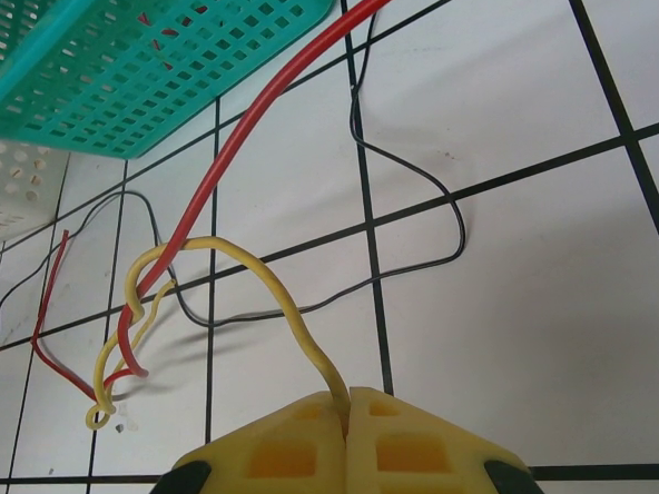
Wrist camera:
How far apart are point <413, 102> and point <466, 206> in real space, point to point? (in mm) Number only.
59

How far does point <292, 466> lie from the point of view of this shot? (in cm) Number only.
7.1

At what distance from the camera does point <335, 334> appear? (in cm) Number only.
18.8

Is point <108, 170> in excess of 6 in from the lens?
Yes

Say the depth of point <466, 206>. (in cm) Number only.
17.1

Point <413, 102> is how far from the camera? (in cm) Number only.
20.0

